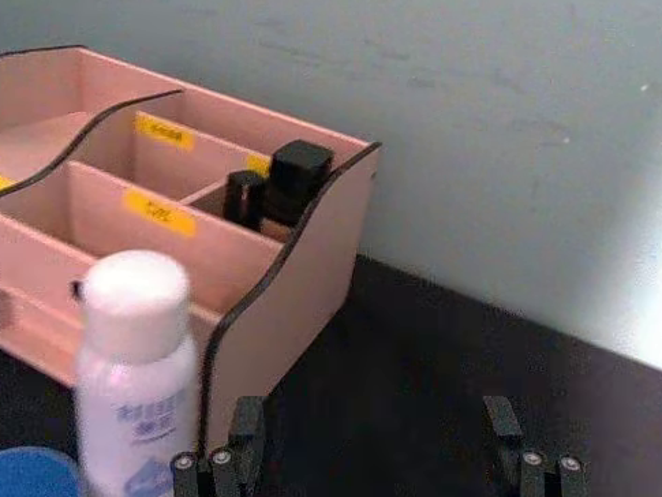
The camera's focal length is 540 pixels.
I'd like the distance from the camera to pixel x=123, y=327.
(1) 8.8cm
(2) 17.8cm
(3) 36.0cm
2
what is distance of pixel x=457, y=127 to the camera
(1) 12.5cm
(2) 6.7cm
(3) 43.6cm
(4) 23.4cm
3
In this picture, how far from the camera is pixel x=610, y=105?
(1) 59.8cm
(2) 24.6cm
(3) 93.1cm
(4) 38.4cm
4
Depth reading at pixel x=527, y=339?
(1) 6.4cm
(2) 43.4cm
(3) 22.9cm
(4) 12.1cm
2
Please compute the straight-line distance between pixel x=97, y=236 and pixel x=457, y=127.
(1) 46.1cm
(2) 74.7cm
(3) 121.3cm
(4) 28.4cm
4
